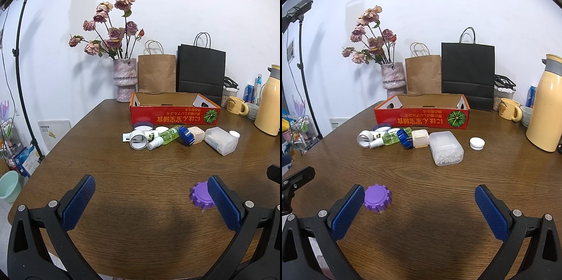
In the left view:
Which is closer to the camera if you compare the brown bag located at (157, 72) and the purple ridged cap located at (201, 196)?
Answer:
The purple ridged cap is closest.
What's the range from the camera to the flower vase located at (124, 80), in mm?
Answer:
611 millimeters or so.
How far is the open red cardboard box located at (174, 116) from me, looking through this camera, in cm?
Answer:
42.4 centimeters, roughly.
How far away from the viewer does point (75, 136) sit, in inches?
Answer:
15.9 inches, roughly.
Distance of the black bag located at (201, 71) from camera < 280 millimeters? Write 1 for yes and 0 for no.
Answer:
0
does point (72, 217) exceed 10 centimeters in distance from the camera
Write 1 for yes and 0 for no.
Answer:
0
